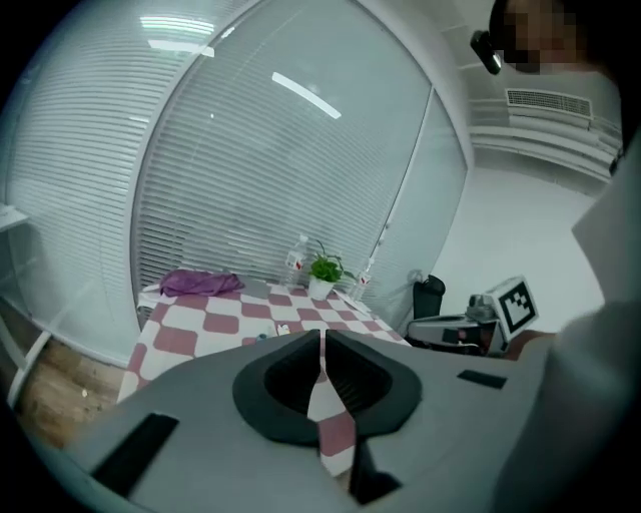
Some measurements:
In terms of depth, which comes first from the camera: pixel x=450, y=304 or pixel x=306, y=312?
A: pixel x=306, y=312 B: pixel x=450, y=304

A

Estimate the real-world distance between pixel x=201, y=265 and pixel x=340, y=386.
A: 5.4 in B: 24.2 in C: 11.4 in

B

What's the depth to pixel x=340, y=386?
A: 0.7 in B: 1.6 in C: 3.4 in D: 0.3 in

C

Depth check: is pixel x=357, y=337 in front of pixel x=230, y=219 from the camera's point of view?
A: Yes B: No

A

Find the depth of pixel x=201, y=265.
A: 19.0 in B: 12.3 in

A

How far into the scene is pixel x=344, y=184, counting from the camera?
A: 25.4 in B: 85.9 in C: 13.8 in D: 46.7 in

A

